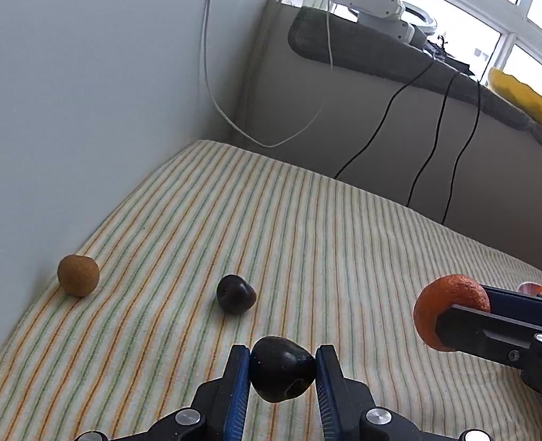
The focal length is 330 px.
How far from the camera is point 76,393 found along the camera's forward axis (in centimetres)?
12.4

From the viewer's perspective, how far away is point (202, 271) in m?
0.216

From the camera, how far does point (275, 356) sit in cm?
10.9

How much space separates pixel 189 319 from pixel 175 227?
0.280 ft

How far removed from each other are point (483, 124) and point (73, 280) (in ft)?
1.873

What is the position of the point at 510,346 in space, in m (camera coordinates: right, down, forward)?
(0.089, 0.043, 0.090)

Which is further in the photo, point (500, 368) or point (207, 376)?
point (500, 368)

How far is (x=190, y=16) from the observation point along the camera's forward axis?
0.243 meters

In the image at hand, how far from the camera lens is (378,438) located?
6.4 cm

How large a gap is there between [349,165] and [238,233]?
0.320m

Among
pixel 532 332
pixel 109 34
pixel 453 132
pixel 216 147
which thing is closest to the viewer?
pixel 532 332

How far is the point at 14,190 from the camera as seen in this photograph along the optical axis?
0.128m

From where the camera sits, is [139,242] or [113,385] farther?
[139,242]

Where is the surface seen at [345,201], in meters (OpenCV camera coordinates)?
(0.080, -0.021, 0.346)

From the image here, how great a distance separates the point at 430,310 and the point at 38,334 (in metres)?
0.206

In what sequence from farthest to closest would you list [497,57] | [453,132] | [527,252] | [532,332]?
[497,57]
[527,252]
[453,132]
[532,332]

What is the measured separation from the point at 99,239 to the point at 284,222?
6.04 inches

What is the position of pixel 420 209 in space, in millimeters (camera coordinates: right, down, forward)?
(265, -26, 540)

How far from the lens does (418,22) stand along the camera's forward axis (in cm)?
71.0

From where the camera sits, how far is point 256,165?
355 millimetres

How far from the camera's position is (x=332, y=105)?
48.2 centimetres

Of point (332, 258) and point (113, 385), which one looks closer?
point (113, 385)

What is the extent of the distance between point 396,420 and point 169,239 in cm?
19.8
